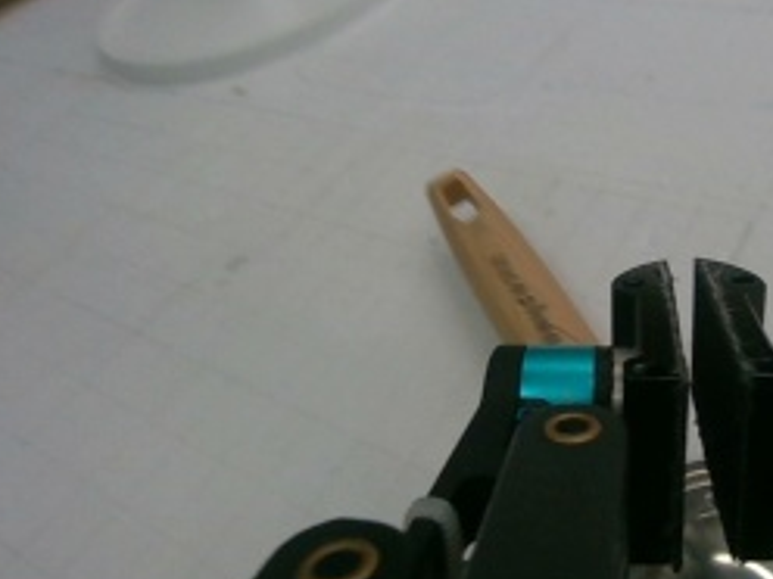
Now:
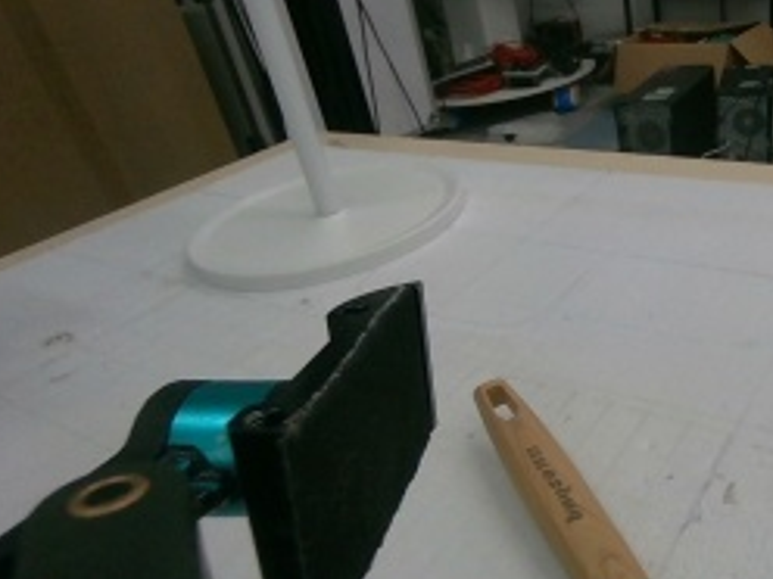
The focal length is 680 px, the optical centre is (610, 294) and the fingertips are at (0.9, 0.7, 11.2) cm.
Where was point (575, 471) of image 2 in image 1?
[552, 281]
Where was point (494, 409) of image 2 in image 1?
[450, 209]
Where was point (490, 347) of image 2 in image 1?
[455, 129]
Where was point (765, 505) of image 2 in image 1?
out of view
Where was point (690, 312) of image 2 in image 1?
[700, 69]
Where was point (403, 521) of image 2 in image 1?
[357, 349]
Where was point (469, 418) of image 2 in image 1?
[427, 220]
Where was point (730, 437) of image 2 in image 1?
[751, 225]
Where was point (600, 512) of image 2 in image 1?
[583, 332]
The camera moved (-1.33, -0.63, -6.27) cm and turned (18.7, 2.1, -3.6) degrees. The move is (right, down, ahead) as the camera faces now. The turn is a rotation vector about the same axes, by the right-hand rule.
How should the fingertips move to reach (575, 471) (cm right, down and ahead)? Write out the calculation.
In image 1: (552, 281)
Lens distortion: small
Corrected for the turn = (552, 281) rotated by (-18.7, -2.1, 3.6) degrees = (517, 505)
Disparity in x = 517 - 575 = -58 px
Pixels from centre = 517 - 610 = -93 px
Depth = (focal length × move right - pixels from centre × move ahead) / disparity = (680 × (-1.33) - (-93) × (-6.27)) / (-58) = (-904.4 - 583.11) / (-58) = -1487.51 / (-58) = 25.6 cm
Right of the camera = (x - centre x) × depth / focal length = (575 - 610) × 25.6 / 680 = -1.3 cm
Down from the camera = (y - centre y) × depth / focal length = (471 - 294) × 25.6 / 680 = 6.7 cm
Offset = (right, down, depth) - fingertips = (-1.3, 6.7, 25.6) - (0.9, 0.7, 11.2) = (-2.2, 6.0, 14.4) cm
Would closing now pinch that exact spot? no
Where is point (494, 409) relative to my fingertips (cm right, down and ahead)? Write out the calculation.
In image 1: (450, 209)
Lens distortion: small
Corrected for the turn = (450, 209) rotated by (-18.7, -2.1, 3.6) degrees = (420, 422)
Disparity in x = 420 - 494 = -74 px
Pixels from centre = 420 - 610 = -190 px
Depth = (focal length × move right - pixels from centre × move ahead) / disparity = (680 × (-1.33) - (-190) × (-6.27)) / (-74) = (-904.4 - 1191.3) / (-74) = -2095.7 / (-74) = 28.3 cm
Right of the camera = (x - centre x) × depth / focal length = (494 - 610) × 28.3 / 680 = -4.8 cm
Down from the camera = (y - centre y) × depth / focal length = (409 - 294) × 28.3 / 680 = 4.8 cm
Offset = (right, down, depth) - fingertips = (-4.8, 4.8, 28.3) - (0.9, 0.7, 11.2) = (-5.7, 4.1, 17.1) cm
Would closing now pinch that exact spot? no
